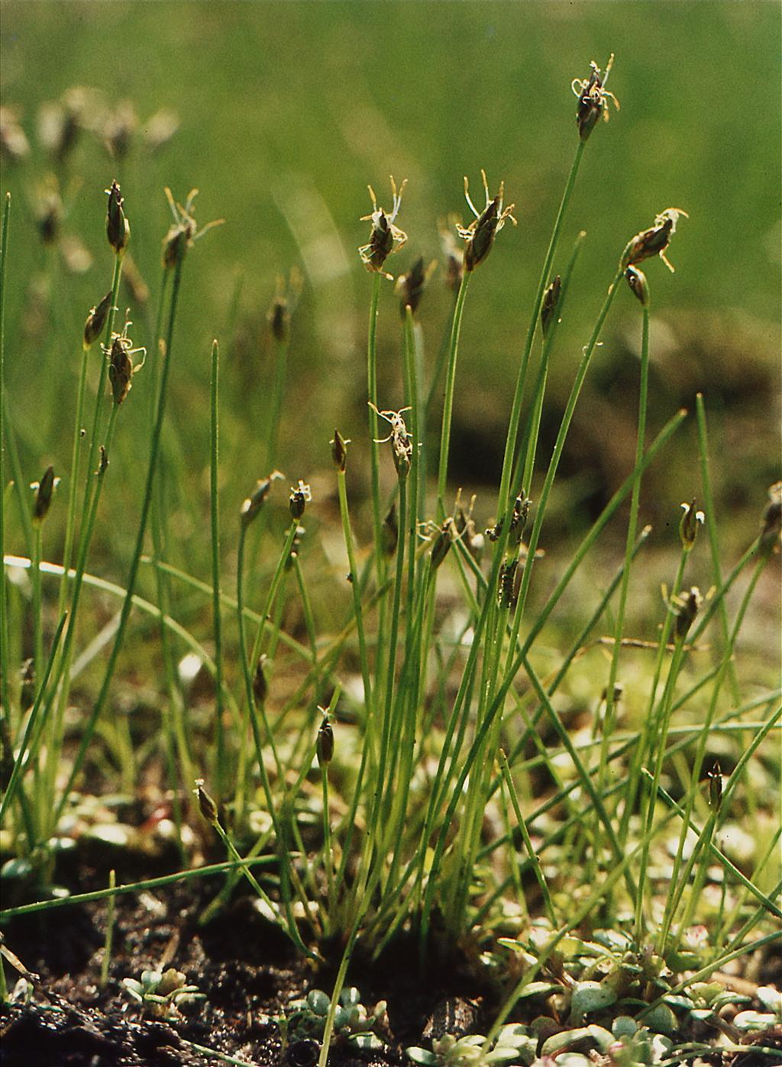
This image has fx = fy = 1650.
The slender green stem at (134, 558) appears at a camera distance of 12.0 cm.
In real life, the slender green stem at (134, 558) is about 4.3 cm long.
